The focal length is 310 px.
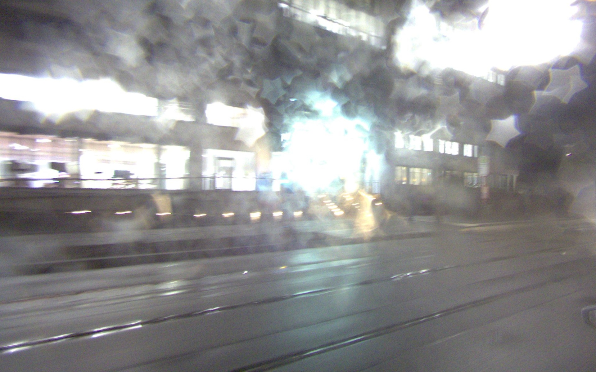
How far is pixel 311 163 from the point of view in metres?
22.8

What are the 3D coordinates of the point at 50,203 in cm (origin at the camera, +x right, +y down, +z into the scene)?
(-1066, 62, 1306)

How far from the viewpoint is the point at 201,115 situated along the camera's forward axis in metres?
20.4

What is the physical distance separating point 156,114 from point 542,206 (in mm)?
33388

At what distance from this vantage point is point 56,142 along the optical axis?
54.2 ft

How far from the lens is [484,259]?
6.95 metres

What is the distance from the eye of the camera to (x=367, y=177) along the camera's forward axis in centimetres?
2802

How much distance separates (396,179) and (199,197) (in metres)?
15.4

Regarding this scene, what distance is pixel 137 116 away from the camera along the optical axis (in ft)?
60.3

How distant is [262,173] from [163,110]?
7.61 metres

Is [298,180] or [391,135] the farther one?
[391,135]

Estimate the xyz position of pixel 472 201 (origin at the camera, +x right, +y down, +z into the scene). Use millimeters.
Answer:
(12666, 975, 22450)

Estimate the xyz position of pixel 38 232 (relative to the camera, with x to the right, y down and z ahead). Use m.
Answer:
(-8.33, 1.35, 9.71)

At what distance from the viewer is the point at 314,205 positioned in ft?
59.9

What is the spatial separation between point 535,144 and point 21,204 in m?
38.3

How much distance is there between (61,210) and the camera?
38.3ft

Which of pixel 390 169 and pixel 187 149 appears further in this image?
pixel 390 169

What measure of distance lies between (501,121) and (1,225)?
47.2 m

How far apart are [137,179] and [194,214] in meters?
7.48

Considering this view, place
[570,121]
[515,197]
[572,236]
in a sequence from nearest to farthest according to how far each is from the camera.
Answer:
[572,236], [515,197], [570,121]

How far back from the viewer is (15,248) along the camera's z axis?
22.5ft

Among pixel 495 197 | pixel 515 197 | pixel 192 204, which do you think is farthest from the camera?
pixel 515 197

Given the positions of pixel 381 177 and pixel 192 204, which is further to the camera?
pixel 381 177
